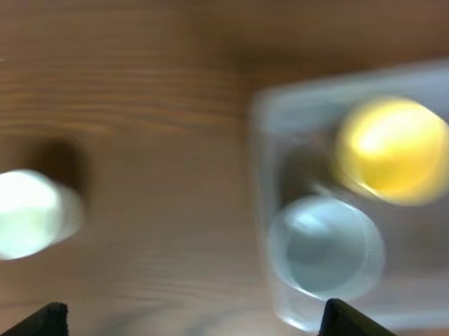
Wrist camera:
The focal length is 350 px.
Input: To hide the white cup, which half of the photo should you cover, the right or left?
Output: Left
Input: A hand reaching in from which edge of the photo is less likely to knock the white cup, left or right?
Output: Right
